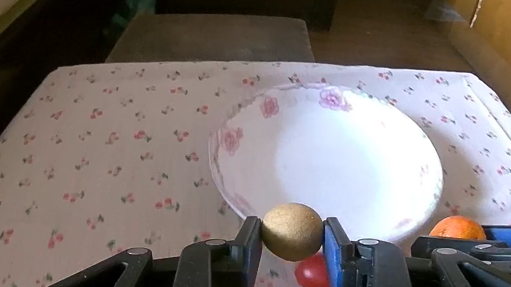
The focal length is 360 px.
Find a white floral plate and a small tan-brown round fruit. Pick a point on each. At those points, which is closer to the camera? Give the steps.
White floral plate: at (339, 151), depth ≈ 31.9 cm
Small tan-brown round fruit: at (291, 231), depth ≈ 14.4 cm
Comparison: 14.4 < 31.9
Closer to the camera: small tan-brown round fruit
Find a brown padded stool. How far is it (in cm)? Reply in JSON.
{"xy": [152, 37], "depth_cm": 46.7}
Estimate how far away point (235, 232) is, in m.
0.253
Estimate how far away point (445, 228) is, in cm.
16.9
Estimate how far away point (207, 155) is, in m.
0.308
